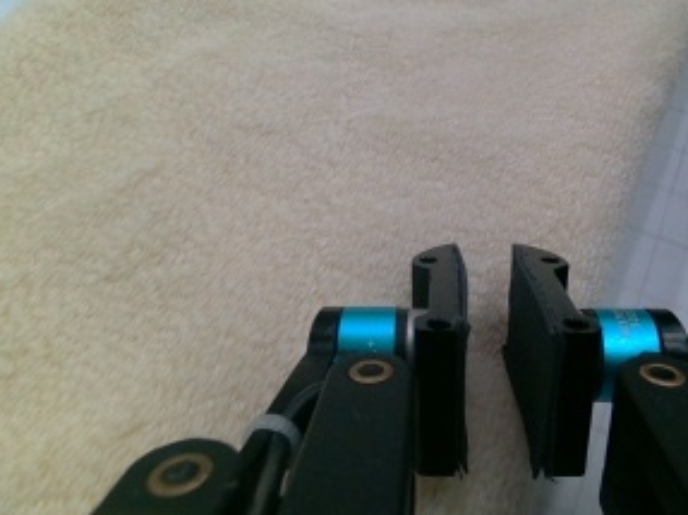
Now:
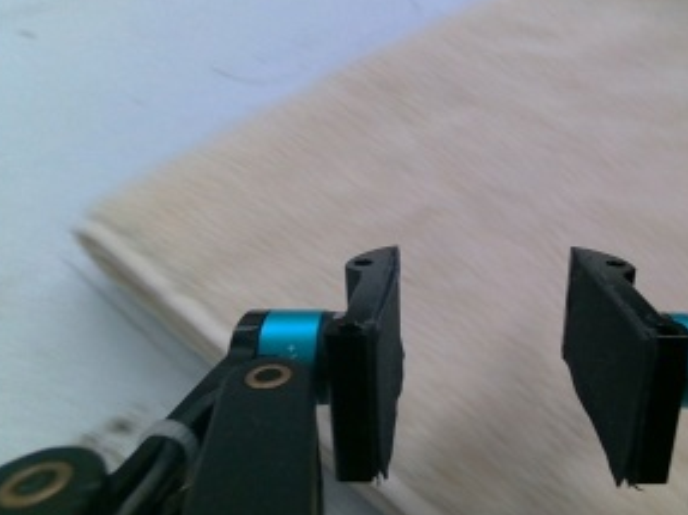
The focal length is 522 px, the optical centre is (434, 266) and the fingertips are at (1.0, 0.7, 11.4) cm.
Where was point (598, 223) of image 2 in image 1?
[384, 154]
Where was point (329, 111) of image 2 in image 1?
[21, 55]
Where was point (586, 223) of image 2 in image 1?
[369, 157]
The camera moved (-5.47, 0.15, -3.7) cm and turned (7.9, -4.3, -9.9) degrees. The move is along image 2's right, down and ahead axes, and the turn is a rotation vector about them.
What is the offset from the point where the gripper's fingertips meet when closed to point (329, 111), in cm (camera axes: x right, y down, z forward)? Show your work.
In image 1: (21, 55)
Lens distortion: small
Corrected for the turn = (21, 55) rotated by (-7.9, 4.3, 9.9) degrees = (131, 86)
Disparity in x = 131 − 329 = -198 px
Pixels from centre = 131 − 434 = -303 px
Depth = (focal length × move right − pixels from centre × move ahead) / disparity = (522 × (-5.47) − (-303) × (-3.7)) / (-198) = (-2855.34 − 1121.1) / (-198) = -3976.44 / (-198) = 20.1 cm
Right of the camera = (x − centre x) × depth / focal length = (329 − 434) × 20.1 / 522 = -4.0 cm
Down from the camera = (y − centre y) × depth / focal length = (111 − 266) × 20.1 / 522 = -6.0 cm
Offset = (right, down, depth) − fingertips = (-4.0, -6.0, 20.1) − (1.0, 0.7, 11.4) = (-5.0, -6.7, 8.7) cm
If I closed now, would that point be between the fingertips? no
